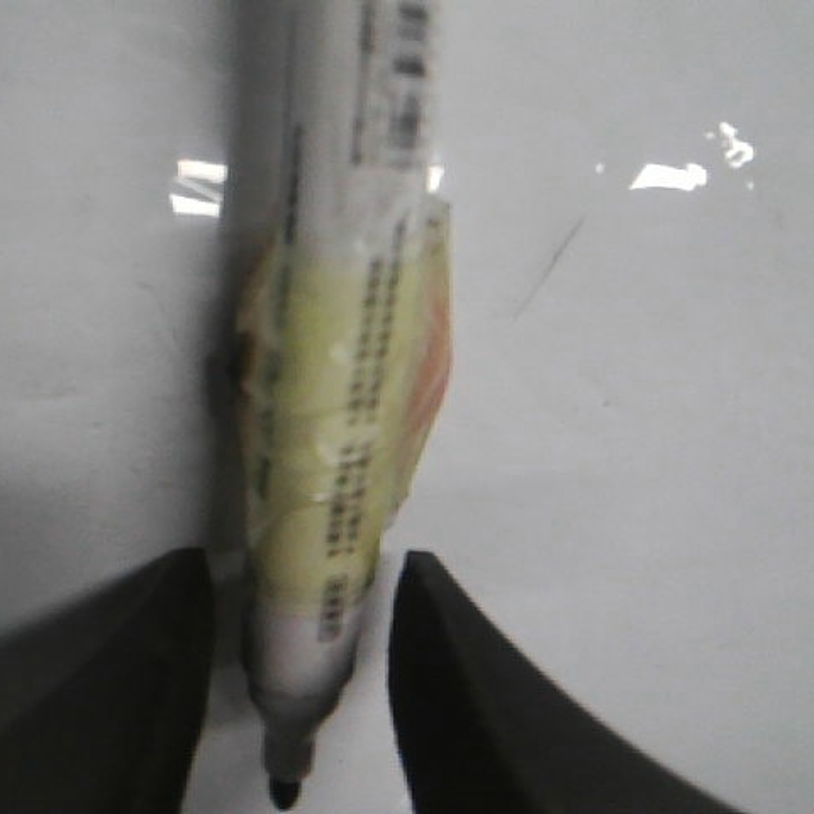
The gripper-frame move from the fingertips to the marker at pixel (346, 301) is 0.4 centimetres to the right, 4.9 centimetres up and 1.8 centimetres back.
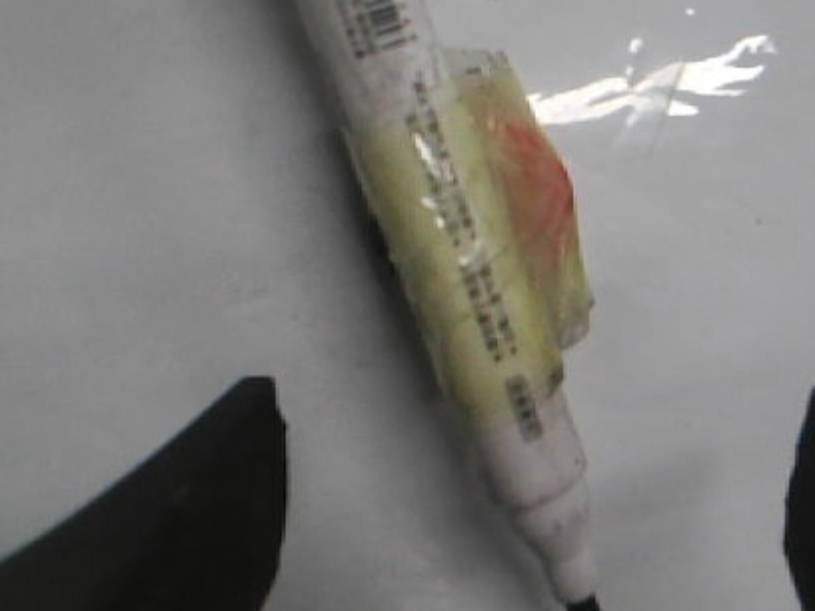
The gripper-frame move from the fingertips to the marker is 1.6 centimetres to the left, 2.9 centimetres up and 2.5 centimetres forward.
